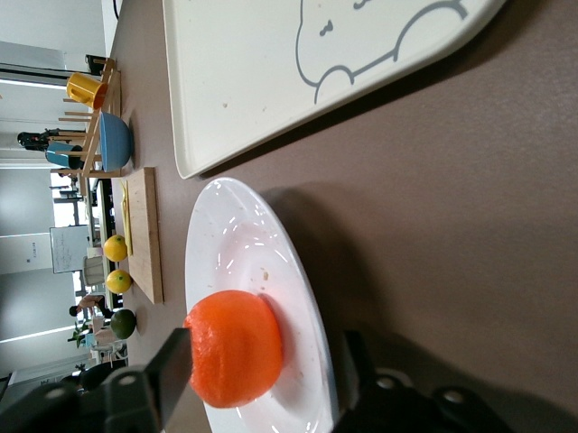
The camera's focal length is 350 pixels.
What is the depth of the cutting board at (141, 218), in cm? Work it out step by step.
True span: about 23.2 cm
Edge pixels: (138, 172), (147, 295)
Span in the image = sqrt((147 - 138)^2 + (295 - 172)^2) = 123 px
Distance from the camera = focal length * true span / span in the image = 350 * 23.2 / 123 = 66.0 cm
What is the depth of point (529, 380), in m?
0.108
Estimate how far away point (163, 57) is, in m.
0.486
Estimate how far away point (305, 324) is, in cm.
20.3
